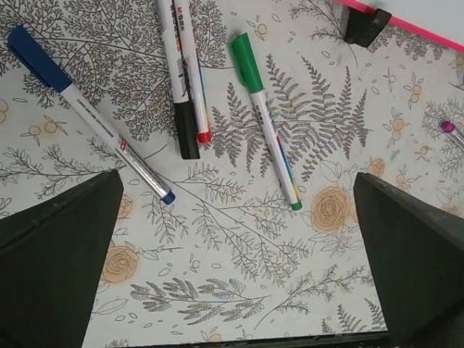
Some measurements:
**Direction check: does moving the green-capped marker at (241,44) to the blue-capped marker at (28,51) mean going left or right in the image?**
left

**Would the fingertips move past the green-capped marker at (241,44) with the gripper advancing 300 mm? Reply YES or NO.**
YES

